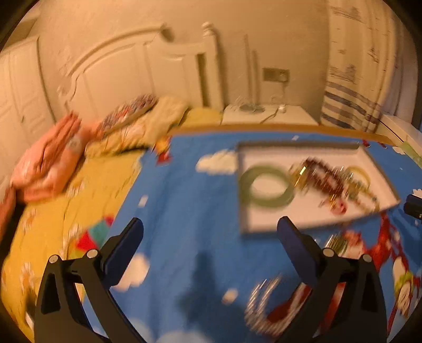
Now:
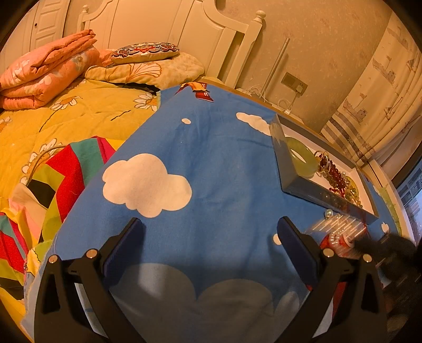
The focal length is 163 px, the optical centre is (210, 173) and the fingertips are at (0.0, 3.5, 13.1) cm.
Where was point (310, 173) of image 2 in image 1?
[284, 201]
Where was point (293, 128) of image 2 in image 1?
[263, 147]
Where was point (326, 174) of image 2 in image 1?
[316, 184]
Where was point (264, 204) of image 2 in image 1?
[214, 265]
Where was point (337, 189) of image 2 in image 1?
[333, 198]
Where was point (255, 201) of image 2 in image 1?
[204, 265]
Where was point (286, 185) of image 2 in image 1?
[242, 235]
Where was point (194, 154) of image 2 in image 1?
[149, 234]
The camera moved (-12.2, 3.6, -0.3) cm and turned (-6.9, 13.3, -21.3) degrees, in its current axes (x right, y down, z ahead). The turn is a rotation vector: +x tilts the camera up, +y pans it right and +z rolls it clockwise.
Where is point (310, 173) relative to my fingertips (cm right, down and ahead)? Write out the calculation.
Match in image 1: (284, 201)
Lens distortion: too large to triangulate
Depth ≈ 22.0 cm
Right of the camera ≈ 15.7 cm
Down from the camera ≈ -0.1 cm
From the fingertips = (right, down, depth) − fingertips = (15.7, -0.1, 22.0) − (0.0, 3.5, 13.1) = (15.7, -3.6, 8.9) cm
Between the fingers? no
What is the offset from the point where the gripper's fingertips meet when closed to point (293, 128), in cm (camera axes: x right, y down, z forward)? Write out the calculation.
Match in image 1: (263, 147)
Lens distortion: too large to triangulate
Depth ≈ 29.4 cm
Right of the camera ≈ 17.0 cm
Down from the camera ≈ -9.3 cm
From the fingertips = (right, down, depth) − fingertips = (17.0, -9.3, 29.4) − (0.0, 3.5, 13.1) = (17.0, -12.8, 16.3) cm
Between the fingers? no
